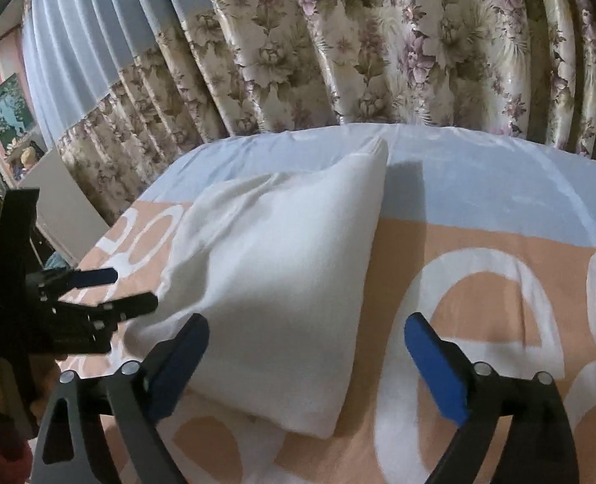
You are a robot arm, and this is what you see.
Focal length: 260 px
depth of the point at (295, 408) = 123 mm
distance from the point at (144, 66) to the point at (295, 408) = 1052 mm
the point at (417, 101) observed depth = 460 mm
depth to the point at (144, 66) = 634 mm
